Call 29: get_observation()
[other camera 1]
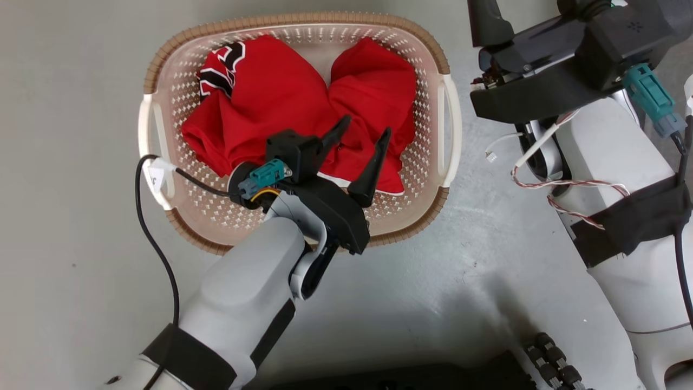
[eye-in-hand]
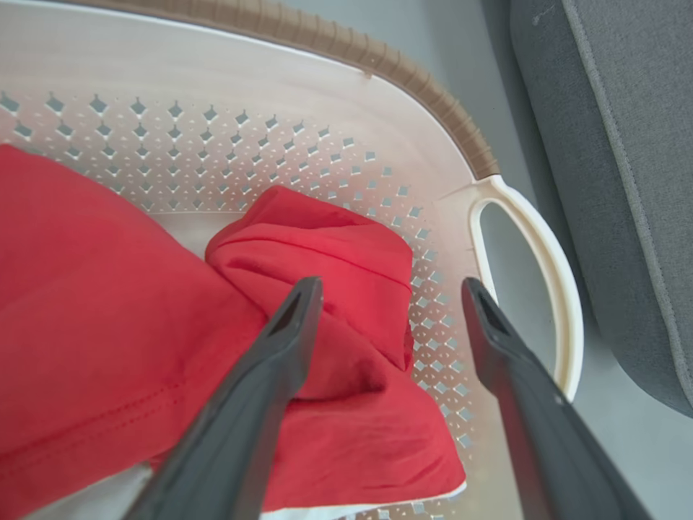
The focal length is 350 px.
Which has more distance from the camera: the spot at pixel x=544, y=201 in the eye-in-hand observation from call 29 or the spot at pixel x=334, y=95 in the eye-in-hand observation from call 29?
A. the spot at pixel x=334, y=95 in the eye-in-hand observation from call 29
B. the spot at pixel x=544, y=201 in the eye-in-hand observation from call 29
B
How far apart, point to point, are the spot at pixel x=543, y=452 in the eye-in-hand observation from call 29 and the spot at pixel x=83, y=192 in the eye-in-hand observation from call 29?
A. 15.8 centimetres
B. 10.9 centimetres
A
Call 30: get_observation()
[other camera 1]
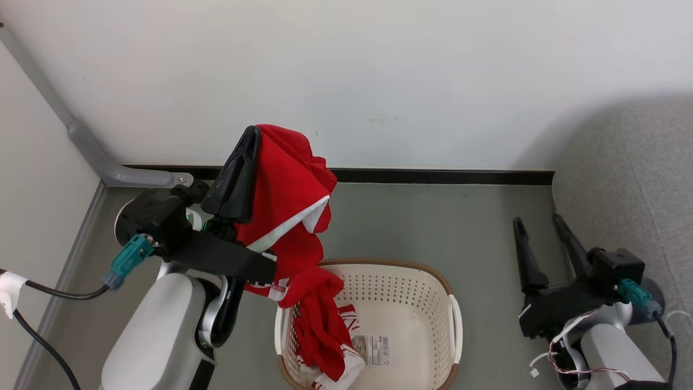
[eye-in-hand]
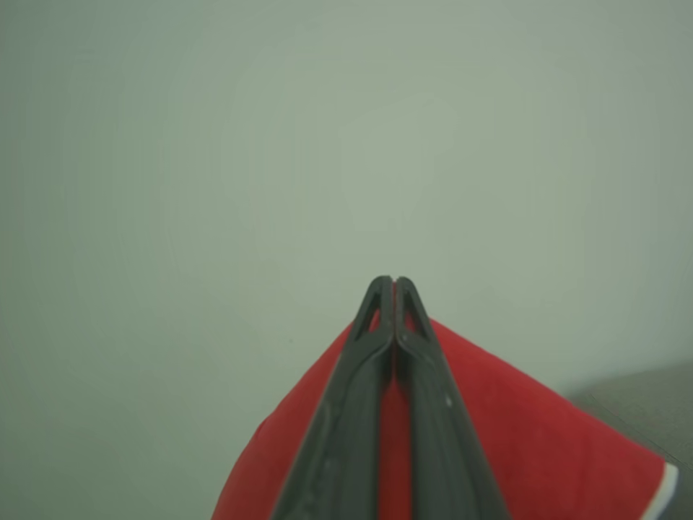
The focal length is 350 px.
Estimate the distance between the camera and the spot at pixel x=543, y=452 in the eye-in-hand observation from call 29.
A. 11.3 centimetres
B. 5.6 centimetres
B
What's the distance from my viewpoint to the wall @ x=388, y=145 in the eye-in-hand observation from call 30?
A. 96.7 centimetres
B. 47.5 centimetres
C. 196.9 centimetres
B
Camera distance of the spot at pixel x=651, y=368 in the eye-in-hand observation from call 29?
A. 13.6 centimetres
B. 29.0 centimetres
B
